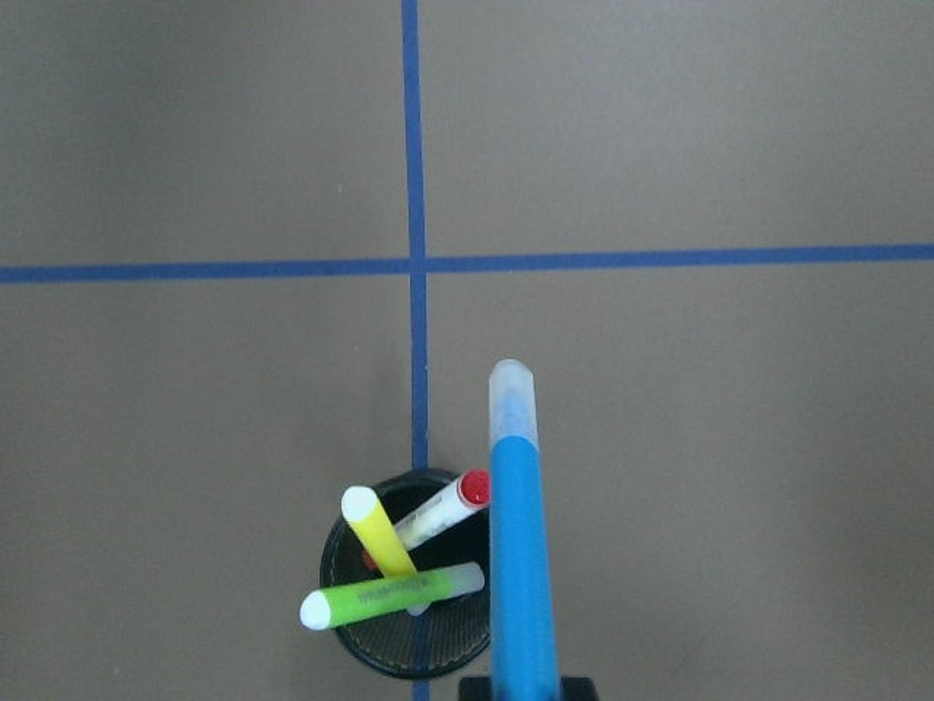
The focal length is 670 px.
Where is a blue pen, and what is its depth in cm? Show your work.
Pixel: (520, 590)
Opposite edges: (491, 531), (545, 529)
Size in pixels = sqrt((545 - 491)**2 + (531 - 529)**2) = 54 px
Actual size ~ 1.4 cm
Distance from the camera = focal length * actual size / size in pixels = 670 * 1.4 / 54 = 17.4 cm
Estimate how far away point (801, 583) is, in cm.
38.9
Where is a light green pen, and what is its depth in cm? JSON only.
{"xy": [342, 605], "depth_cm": 27.3}
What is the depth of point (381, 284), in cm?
39.7
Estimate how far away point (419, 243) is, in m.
0.398
